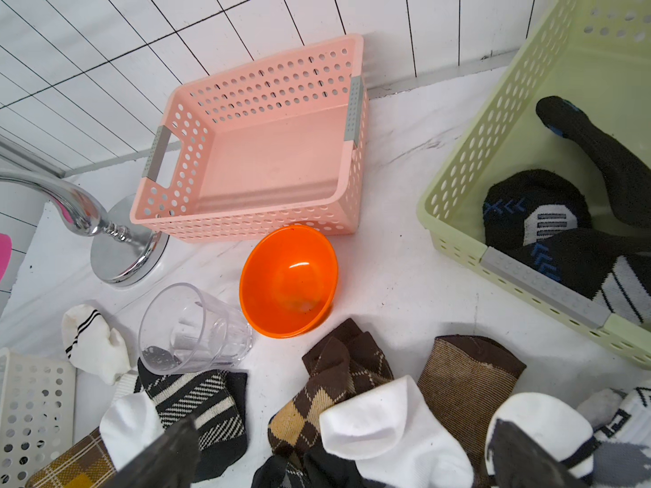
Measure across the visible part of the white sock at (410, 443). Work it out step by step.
Physical size ≈ 7.3 cm
Edges: (364, 478), (439, 423)
Size in pixels = √((439 - 364)² + (478 - 423)²) = 93 px
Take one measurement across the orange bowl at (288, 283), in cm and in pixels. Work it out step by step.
Physical size ≈ 10.2 cm
Edges: (243, 268), (334, 294)
Size in pixels = √((334 - 243)² + (294 - 268)²) = 95 px
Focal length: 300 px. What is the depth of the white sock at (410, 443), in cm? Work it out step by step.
Depth = focal length · physical size / size in pixels = 300 · 7.3 / 93 = 23.5 cm
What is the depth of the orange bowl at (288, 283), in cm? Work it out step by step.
Depth = focal length · physical size / size in pixels = 300 · 10.2 / 95 = 32.2 cm
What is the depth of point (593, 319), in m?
0.186
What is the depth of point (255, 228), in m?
0.365
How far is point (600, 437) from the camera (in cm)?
19.7
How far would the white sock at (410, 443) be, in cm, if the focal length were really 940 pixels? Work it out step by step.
Depth = focal length · physical size / size in pixels = 940 · 7.3 / 93 = 73.8 cm
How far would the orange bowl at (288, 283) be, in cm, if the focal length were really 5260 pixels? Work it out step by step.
Depth = focal length · physical size / size in pixels = 5260 · 10.2 / 95 = 564.8 cm
